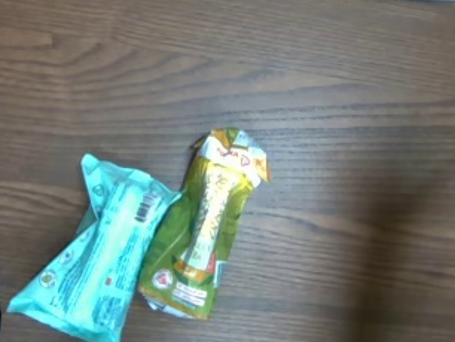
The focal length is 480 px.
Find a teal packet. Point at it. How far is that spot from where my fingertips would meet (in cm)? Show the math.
Where the fingertips would meet: at (240, 300), depth: about 9.5 cm
Teal packet: at (75, 298), depth: about 33.4 cm
Forward = object depth - fingertip depth = 33.4 - 9.5 = 23.9 cm
Right of the fingertips: about -11.7 cm
Down from the fingertips: about 8.3 cm
Total distance = sqrt(forward^2 + right^2 + down^2) = sqrt(23.9^2 + (-11.7)^2 + 8.3^2) = 27.9 cm
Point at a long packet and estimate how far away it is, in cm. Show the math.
Location: (188, 255)
Opposite edges: (165, 312), (245, 134)
Size in pixels = sqrt((245 - 165)^2 + (312 - 134)^2) = 195 px
Physical size: about 14.4 cm
Depth = focal length * physical size / size in pixels = 480 * 14.4 / 195 = 35.4 cm
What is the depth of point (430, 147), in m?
0.44
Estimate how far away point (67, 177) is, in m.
0.38
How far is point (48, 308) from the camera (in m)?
0.33
